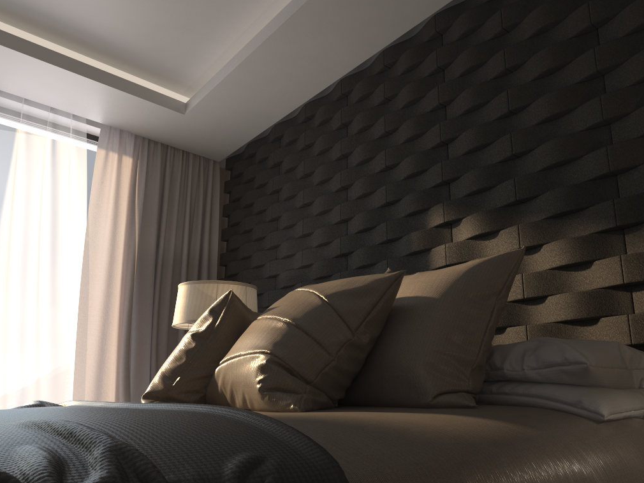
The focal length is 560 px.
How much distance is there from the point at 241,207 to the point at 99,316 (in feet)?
4.04

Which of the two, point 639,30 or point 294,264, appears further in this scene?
point 294,264

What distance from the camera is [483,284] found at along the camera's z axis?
1.62m

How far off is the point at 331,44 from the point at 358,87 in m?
0.29

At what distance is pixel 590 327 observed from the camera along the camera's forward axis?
1.88 m

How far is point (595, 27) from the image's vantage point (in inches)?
80.1

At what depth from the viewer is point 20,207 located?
3.76 meters

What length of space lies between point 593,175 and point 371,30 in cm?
153

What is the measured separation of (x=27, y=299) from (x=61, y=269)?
27 centimetres

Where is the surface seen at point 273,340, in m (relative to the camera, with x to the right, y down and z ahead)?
(-0.13, 0.27, 1.59)

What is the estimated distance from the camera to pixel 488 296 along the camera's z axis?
5.30ft

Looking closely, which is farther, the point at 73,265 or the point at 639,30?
the point at 73,265

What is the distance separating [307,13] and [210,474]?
8.41ft

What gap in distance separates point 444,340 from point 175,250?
324cm

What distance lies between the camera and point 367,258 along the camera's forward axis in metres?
2.94

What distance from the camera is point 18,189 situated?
3776 mm

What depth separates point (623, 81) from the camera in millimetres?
1897

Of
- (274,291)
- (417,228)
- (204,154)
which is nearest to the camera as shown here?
(417,228)

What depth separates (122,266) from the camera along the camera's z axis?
13.6 feet

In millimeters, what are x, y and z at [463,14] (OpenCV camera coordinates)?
(671, -1078, 2603)

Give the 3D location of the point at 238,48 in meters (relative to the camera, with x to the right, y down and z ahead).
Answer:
(-0.50, -1.18, 3.49)

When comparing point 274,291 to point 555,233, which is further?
point 274,291

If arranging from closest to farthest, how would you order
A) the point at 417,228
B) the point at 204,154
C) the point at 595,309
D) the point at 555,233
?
the point at 595,309 < the point at 555,233 < the point at 417,228 < the point at 204,154
